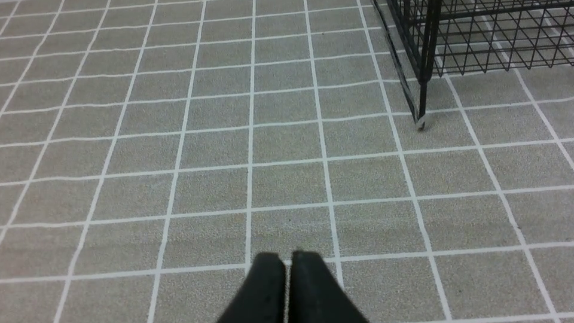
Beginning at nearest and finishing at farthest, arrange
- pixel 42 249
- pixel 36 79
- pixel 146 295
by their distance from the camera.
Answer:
1. pixel 146 295
2. pixel 42 249
3. pixel 36 79

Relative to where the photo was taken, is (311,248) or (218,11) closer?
(311,248)

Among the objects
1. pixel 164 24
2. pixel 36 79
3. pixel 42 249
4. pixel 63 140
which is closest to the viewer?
pixel 42 249

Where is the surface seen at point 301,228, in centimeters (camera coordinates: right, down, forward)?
(0.8, 3.8, 30.4)

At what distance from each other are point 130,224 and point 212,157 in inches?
2.75

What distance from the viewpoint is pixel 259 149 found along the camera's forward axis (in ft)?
1.161

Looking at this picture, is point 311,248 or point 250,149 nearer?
point 311,248

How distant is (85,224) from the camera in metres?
0.316

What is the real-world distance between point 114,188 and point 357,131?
16.1 cm

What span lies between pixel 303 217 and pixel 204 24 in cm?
24.6

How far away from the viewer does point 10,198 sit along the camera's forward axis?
336 mm

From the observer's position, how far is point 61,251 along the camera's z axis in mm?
302

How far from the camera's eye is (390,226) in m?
0.300

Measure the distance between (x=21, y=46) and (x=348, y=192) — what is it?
335 millimetres

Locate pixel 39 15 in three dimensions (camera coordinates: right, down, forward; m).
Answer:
(-0.238, -0.140, 0.515)

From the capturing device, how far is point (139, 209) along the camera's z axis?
0.322 m

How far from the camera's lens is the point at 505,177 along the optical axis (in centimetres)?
32.1

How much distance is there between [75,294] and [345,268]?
5.58 inches

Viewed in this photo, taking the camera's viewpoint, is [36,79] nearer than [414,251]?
No

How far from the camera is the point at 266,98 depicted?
1.296 feet

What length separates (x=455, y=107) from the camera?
1.219ft

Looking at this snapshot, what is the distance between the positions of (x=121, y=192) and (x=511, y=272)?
226 mm

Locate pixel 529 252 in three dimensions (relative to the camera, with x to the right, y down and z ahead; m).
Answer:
(0.125, 0.047, 0.283)
